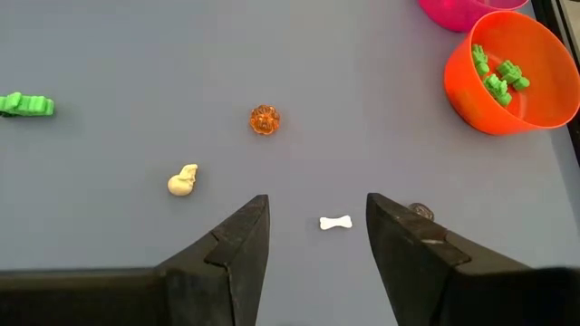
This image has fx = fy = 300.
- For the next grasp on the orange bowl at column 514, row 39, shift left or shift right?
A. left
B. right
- B.
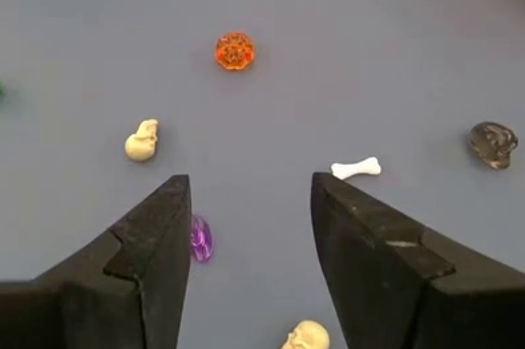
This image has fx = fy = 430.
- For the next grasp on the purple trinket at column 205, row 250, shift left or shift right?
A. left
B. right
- A.
